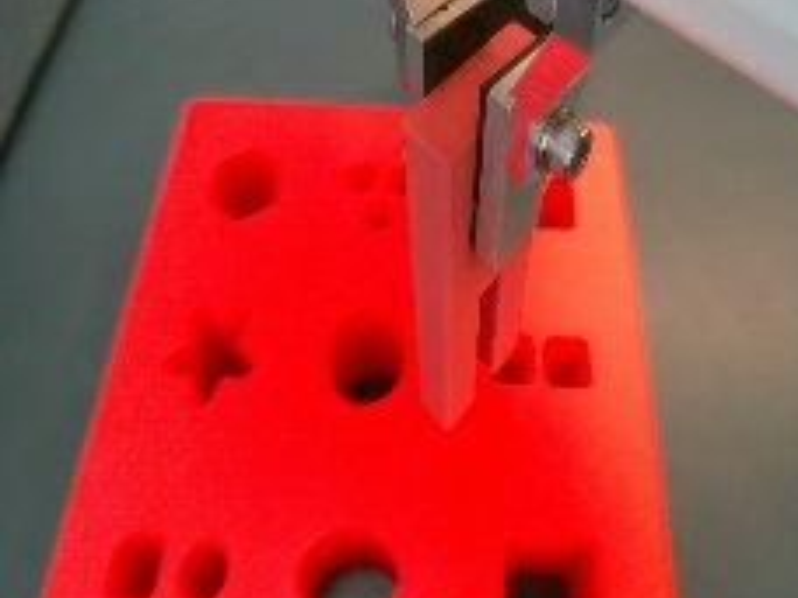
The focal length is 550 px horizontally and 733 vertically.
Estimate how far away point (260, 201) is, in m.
0.296
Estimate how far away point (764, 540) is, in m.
0.261
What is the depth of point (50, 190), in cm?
32.8
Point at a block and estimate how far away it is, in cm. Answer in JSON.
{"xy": [264, 445], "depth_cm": 21.9}
